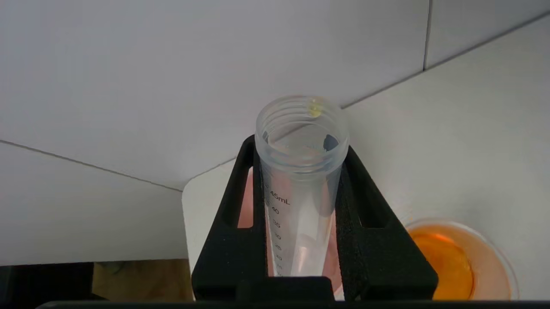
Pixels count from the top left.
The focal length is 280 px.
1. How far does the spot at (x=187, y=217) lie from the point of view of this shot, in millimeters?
416 millimeters
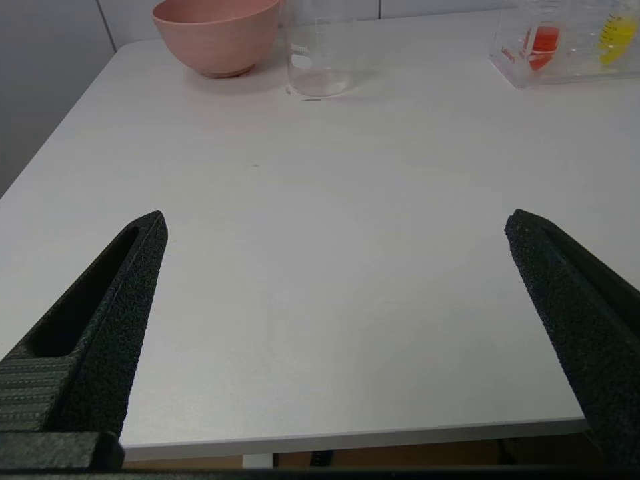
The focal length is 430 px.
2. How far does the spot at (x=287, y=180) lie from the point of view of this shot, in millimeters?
356 millimeters
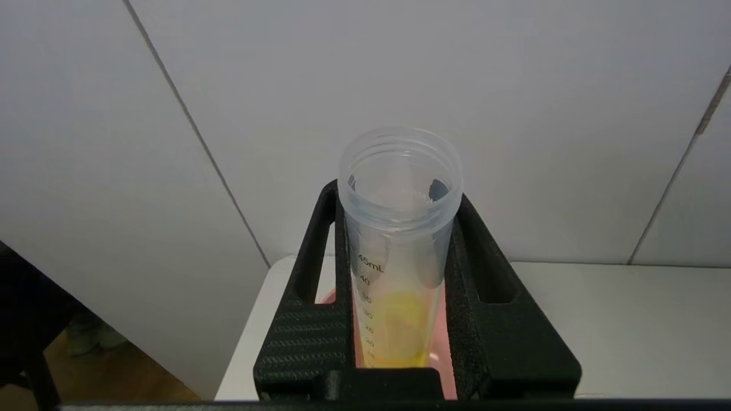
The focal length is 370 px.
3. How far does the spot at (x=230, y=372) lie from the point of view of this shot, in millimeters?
359 millimeters
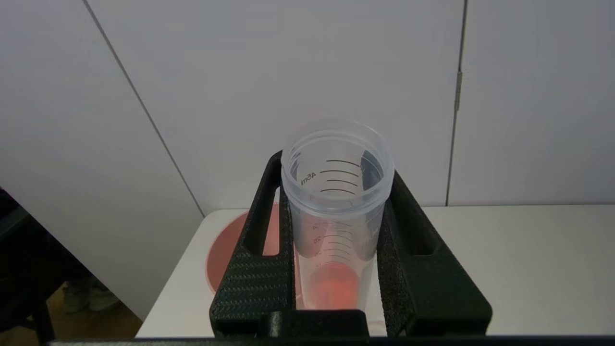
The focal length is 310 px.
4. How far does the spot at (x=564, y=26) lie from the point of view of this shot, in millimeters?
287 millimeters
